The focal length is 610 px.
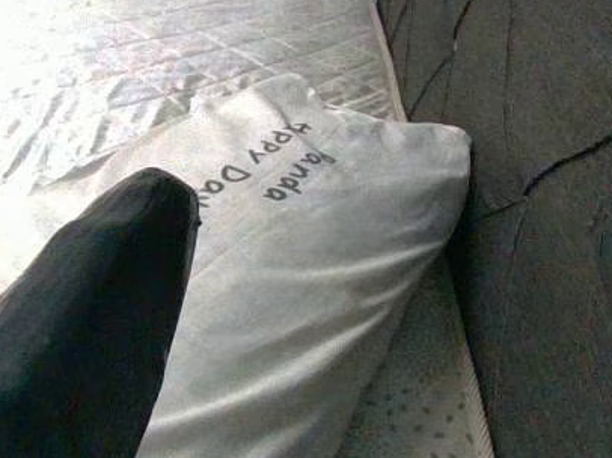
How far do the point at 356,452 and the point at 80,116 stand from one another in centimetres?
59.1

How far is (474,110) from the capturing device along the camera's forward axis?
0.573 metres

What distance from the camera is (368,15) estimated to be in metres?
1.192

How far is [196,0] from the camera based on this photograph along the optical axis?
119.0cm

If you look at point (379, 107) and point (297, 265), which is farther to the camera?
point (379, 107)

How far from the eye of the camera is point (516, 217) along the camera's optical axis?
1.514 ft

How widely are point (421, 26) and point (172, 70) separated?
1.297 feet

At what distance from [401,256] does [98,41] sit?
29.62 inches

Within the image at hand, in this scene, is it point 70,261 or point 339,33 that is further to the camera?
point 339,33

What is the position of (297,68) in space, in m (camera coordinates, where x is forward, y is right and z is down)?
(1.002, -0.012, -0.266)

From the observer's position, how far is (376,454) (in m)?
0.480

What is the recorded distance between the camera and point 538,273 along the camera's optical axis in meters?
0.418

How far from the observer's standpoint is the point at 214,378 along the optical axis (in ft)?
1.188

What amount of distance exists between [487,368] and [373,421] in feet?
0.342

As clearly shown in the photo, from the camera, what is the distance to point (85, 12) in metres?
1.100

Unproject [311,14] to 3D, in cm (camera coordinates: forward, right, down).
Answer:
(118.1, 1.1, -42.3)

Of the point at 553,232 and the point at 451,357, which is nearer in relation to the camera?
the point at 553,232

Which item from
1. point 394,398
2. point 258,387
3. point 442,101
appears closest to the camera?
point 258,387

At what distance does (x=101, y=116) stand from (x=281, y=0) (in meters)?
0.542

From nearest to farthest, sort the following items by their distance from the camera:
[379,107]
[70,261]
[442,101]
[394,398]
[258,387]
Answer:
[70,261]
[258,387]
[394,398]
[442,101]
[379,107]

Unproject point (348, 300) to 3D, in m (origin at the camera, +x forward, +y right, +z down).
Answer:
(0.439, 0.031, 0.050)

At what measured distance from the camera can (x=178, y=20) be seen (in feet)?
3.651

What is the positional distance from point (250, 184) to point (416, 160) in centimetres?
16.8
